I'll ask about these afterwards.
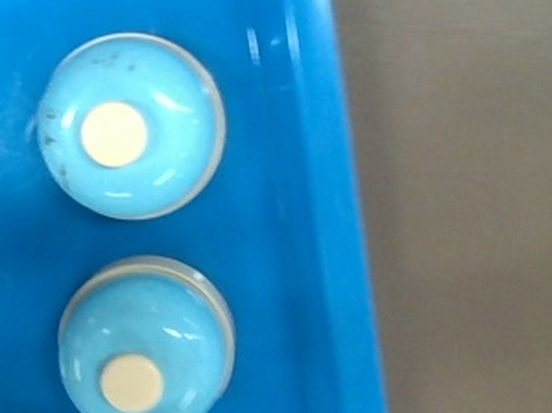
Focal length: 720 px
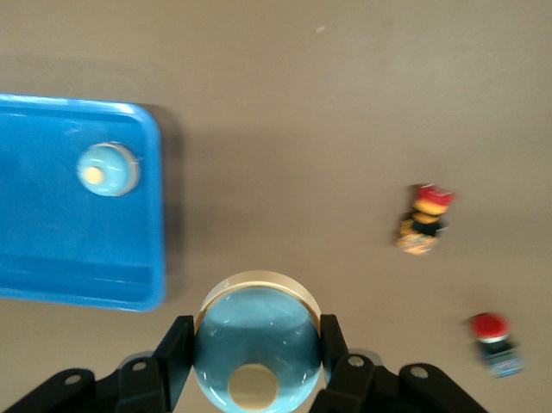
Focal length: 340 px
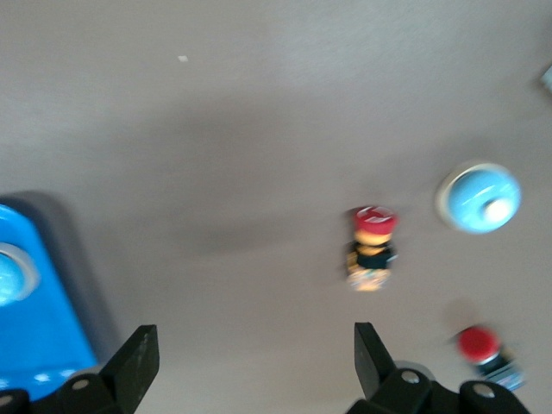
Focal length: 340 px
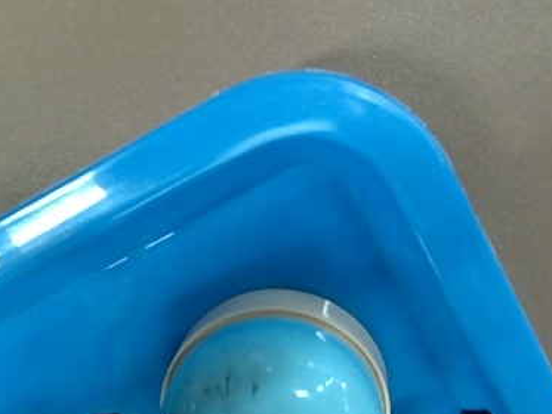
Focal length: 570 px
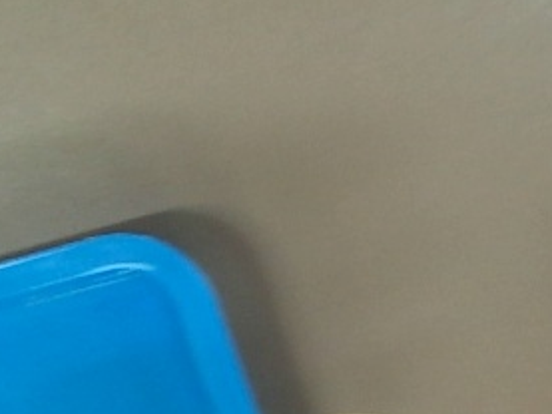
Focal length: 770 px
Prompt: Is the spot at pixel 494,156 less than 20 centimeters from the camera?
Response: No

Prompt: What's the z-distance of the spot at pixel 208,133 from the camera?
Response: About 34 centimeters

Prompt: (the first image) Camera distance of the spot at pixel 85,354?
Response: About 23 centimeters

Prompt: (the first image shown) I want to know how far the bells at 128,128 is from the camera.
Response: About 21 centimeters

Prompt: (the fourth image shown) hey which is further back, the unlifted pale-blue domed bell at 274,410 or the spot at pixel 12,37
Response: The spot at pixel 12,37

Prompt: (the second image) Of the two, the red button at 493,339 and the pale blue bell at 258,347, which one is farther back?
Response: The red button

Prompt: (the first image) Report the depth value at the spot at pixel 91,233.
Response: About 26 centimeters

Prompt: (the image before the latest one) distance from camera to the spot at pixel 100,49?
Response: About 16 centimeters

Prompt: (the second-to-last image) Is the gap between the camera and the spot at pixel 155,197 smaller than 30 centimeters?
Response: Yes

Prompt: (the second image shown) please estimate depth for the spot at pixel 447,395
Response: About 9 centimeters

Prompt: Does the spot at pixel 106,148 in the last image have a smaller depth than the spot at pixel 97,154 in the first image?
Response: No

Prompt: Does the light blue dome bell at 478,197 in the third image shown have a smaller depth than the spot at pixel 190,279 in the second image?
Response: Yes

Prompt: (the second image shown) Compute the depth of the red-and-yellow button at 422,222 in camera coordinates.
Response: About 38 centimeters

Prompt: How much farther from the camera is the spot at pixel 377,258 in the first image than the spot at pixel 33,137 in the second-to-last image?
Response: 10 centimeters

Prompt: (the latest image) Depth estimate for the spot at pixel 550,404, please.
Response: About 34 centimeters

